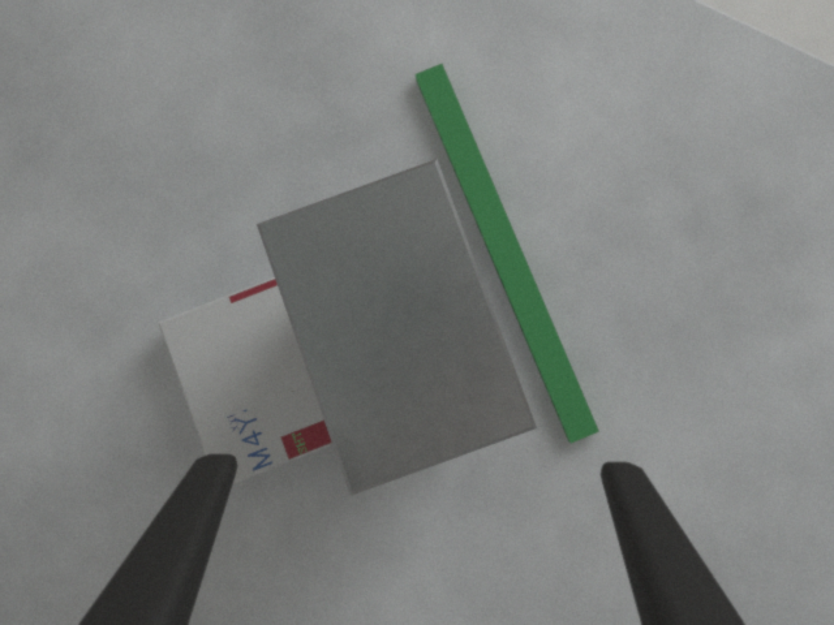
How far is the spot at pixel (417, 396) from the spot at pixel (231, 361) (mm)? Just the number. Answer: 116
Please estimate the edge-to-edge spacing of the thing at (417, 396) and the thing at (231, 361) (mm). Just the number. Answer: 11
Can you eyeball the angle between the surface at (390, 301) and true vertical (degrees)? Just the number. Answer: 90
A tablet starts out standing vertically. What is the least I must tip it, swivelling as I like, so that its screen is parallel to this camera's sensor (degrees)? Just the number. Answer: 86
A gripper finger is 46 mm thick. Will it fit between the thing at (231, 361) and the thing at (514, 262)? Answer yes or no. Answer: yes
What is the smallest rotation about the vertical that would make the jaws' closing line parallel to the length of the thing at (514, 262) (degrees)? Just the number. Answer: 67
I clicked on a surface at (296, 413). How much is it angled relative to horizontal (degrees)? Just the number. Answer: 0
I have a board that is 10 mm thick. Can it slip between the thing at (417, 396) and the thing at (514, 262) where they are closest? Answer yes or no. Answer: yes
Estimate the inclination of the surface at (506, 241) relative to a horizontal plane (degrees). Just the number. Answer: 0
